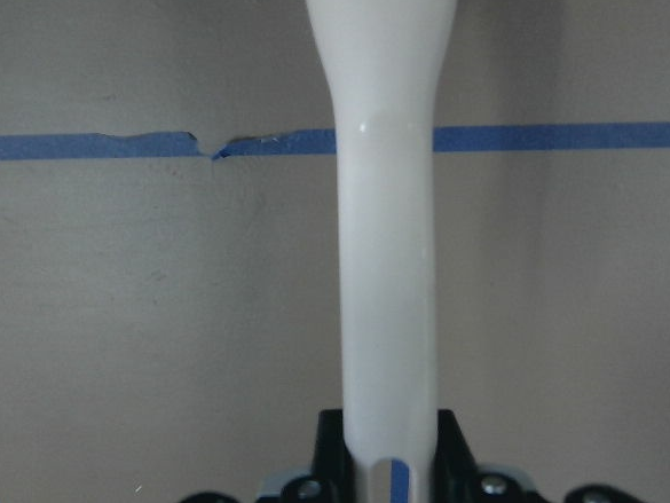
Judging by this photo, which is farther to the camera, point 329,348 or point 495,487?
point 329,348

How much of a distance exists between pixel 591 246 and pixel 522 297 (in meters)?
0.035

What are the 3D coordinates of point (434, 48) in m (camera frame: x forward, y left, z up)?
(0.133, -0.025, 0.051)

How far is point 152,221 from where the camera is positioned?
225 millimetres

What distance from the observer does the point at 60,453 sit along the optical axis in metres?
0.290

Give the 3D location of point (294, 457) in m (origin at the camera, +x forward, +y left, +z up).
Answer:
(0.283, 0.021, -0.110)

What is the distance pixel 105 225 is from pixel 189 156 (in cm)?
5.0

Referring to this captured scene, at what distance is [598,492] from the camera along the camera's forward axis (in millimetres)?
105

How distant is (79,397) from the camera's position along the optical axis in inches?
10.66

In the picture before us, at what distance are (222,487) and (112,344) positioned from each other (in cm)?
10.6

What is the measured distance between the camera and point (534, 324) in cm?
23.7

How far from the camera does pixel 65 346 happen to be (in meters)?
0.257

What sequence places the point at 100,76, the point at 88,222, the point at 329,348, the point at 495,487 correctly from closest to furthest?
the point at 495,487 → the point at 100,76 → the point at 88,222 → the point at 329,348

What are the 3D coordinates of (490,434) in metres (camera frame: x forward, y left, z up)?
(0.269, -0.079, -0.093)

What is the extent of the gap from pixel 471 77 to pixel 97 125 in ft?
0.467

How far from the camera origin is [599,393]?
0.253m

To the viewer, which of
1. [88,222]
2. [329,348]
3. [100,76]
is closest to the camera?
[100,76]

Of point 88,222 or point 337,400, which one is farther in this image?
point 337,400

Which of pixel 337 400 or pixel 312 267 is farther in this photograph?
pixel 337 400

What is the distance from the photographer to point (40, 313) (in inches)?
9.79

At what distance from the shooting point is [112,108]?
20.4cm

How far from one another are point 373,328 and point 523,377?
0.149m

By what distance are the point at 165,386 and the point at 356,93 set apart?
0.192 metres
